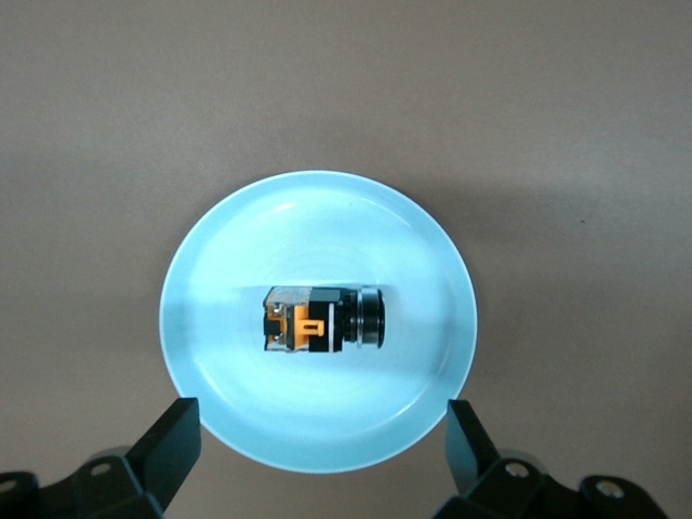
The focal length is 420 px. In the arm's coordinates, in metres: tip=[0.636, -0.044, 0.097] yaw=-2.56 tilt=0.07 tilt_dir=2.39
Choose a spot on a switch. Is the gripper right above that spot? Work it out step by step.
Switch: pixel (323, 321)
Where the gripper would land: (330, 337)
Error right in the picture ≈ -0.002 m
Error up in the picture ≈ 0.021 m
Picture right, in the arm's axes = (cos(yaw), sin(yaw)) = (cos(-2.56), sin(-2.56)) = (-0.836, -0.549)
Picture up, in the arm's axes = (-sin(yaw), cos(yaw)) = (0.549, -0.836)
Move = error right × picture right + error up × picture up = -0.002 × (-0.836, -0.549) + 0.021 × (0.549, -0.836) = (0.013, -0.016) m
Target = tip + move = (0.636, -0.044) + (0.013, -0.016) = (0.649, -0.060) m
Length of the move = √(0.013² + (-0.016)²) = 0.021 m
Lined up (within 0.02 m)? 0.021 ≥ 0.02, so no
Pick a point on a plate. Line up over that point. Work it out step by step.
Plate: pixel (217, 271)
Where the gripper would land: (330, 337)
Error right in the picture ≈ -0.066 m
Error up in the picture ≈ 0.045 m
Picture right, in the arm's axes = (cos(yaw), sin(yaw)) = (cos(-2.56), sin(-2.56)) = (-0.836, -0.549)
Picture up, in the arm's axes = (-sin(yaw), cos(yaw)) = (0.549, -0.836)
Move = error right × picture right + error up × picture up = -0.066 × (-0.836, -0.549) + 0.045 × (0.549, -0.836) = (0.080, -0.001) m
Target = tip + move = (0.636, -0.044) + (0.080, -0.001) = (0.716, -0.045) m
Length of the move = √(0.080² + (-0.001)²) = 0.080 m
Already lined up (within 0.02 m)? 0.080 ≥ 0.02, so no
